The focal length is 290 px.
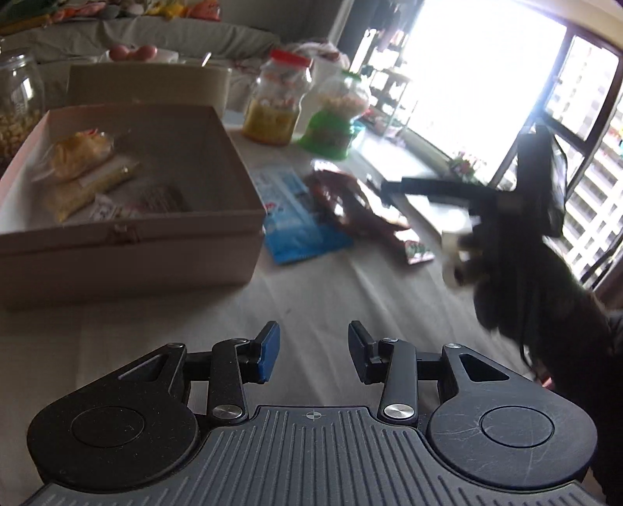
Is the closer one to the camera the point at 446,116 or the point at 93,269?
the point at 93,269

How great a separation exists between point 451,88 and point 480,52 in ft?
1.793

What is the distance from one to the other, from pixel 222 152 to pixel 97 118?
0.148 m

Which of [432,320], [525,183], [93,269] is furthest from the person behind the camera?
[432,320]

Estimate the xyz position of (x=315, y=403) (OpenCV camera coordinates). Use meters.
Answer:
(0.002, 0.090, 0.164)

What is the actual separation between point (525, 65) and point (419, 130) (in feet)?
4.936

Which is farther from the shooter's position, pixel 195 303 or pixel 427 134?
pixel 427 134

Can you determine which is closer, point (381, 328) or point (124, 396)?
point (124, 396)

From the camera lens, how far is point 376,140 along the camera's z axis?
284.8 cm

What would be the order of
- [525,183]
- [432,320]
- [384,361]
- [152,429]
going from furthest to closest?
[432,320], [525,183], [384,361], [152,429]

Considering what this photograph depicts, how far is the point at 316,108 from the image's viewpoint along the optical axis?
0.453 meters

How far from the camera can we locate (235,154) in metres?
0.219

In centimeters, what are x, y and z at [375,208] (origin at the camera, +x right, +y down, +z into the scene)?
(7.5, -5.6, 33.1)

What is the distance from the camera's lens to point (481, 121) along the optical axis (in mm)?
2286

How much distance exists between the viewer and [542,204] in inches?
6.35

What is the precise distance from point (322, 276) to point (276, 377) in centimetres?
10.4

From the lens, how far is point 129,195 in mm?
227

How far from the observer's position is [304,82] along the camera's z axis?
375mm

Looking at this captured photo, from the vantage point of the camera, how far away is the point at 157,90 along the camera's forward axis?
0.915 ft

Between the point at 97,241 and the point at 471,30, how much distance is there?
3.388 m

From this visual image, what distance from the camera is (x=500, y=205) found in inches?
7.51

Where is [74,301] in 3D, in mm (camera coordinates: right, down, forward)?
(-156, 29, 142)

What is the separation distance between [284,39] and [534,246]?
2262 mm
